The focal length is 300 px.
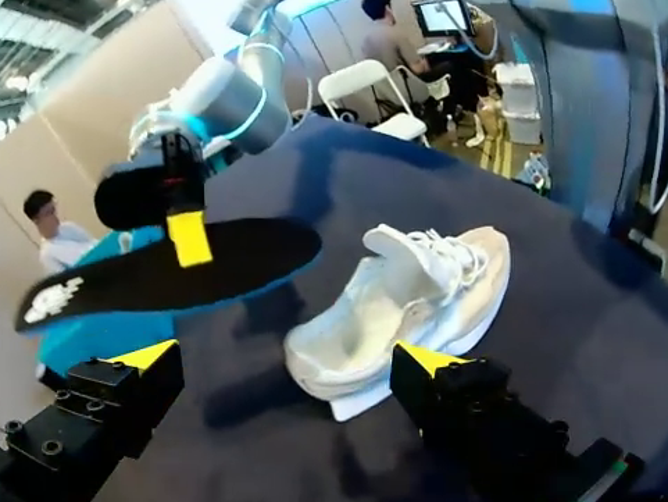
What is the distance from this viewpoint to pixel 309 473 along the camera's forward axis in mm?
251

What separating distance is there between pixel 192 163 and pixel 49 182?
102.04 inches

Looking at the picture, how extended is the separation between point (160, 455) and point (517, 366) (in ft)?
1.56

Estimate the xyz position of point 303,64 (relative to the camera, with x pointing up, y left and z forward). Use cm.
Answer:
(139.8, 18.4, 189.1)

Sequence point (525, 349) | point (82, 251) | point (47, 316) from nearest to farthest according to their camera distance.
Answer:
point (47, 316) < point (525, 349) < point (82, 251)

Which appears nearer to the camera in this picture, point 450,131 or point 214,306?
point 214,306

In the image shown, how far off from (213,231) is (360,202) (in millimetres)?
381

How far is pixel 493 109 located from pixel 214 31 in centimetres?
197.6

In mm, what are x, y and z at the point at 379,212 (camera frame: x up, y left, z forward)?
(68, -82, 514)

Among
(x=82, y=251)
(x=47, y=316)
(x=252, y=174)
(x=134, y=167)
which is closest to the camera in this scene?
(x=47, y=316)

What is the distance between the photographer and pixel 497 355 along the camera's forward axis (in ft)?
0.91

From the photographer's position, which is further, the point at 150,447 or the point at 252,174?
the point at 252,174

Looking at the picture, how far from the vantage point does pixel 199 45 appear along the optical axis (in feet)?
5.33

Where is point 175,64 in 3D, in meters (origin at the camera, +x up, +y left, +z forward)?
(1.418, 1.149, 1.655)

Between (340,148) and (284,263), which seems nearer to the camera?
(284,263)

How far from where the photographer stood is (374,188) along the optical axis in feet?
1.87

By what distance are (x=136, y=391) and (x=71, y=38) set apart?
6114 millimetres

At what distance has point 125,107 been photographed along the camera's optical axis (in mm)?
1706

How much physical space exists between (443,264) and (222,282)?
195 mm

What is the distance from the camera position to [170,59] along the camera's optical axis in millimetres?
1614

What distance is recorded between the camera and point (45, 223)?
1.08 metres

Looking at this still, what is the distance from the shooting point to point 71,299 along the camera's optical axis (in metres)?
0.13

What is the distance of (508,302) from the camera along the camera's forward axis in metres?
0.31
